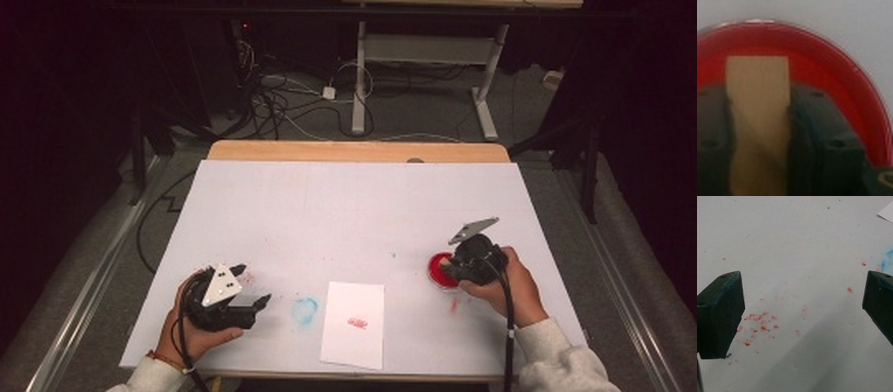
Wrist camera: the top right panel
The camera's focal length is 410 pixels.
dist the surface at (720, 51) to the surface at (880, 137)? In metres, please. About 0.053 metres apart.
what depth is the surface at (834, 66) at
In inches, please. Roughly 5.0 inches.
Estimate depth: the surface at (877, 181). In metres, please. 0.075 metres from the camera.
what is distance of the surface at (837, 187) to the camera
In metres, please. The depth is 0.078 metres.
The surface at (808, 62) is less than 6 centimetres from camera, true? no
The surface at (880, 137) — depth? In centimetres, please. Close to 12.4 centimetres.
